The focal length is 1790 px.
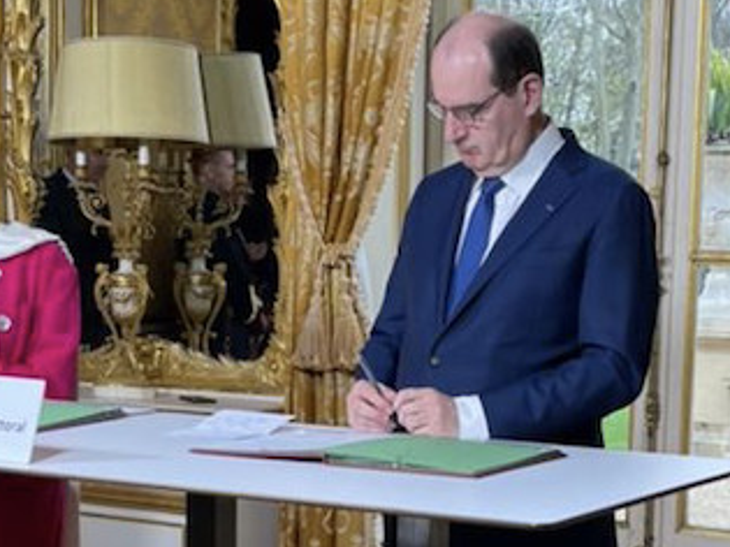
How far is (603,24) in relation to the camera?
4.58 m

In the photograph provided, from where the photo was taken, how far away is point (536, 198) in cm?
279

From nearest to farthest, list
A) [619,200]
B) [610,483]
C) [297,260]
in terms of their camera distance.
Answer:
1. [610,483]
2. [619,200]
3. [297,260]

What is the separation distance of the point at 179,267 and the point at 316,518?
33.9 inches

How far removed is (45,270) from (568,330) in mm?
1076

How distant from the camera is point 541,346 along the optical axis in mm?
2780

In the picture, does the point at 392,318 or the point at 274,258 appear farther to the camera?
the point at 274,258

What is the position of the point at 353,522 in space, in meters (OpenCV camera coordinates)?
(-0.03, 0.59, 4.25)

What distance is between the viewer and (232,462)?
2.29 metres

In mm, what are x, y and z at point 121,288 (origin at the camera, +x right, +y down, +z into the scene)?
(-632, 41, 4688)

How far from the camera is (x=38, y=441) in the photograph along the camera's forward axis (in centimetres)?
250

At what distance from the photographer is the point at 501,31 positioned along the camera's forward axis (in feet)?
8.83

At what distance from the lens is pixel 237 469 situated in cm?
223

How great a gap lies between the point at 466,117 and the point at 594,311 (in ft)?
1.17

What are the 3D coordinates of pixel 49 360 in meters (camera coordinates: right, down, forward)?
(-0.58, 0.16, 3.33)

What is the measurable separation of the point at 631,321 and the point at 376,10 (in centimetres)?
165

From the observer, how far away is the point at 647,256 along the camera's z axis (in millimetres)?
2780

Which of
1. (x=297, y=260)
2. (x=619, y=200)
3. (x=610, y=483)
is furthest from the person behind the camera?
(x=297, y=260)

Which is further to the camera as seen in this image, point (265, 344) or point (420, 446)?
point (265, 344)

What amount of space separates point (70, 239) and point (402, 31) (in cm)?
120

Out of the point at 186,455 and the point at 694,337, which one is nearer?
the point at 186,455

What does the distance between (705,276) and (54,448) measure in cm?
240

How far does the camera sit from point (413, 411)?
8.49 feet
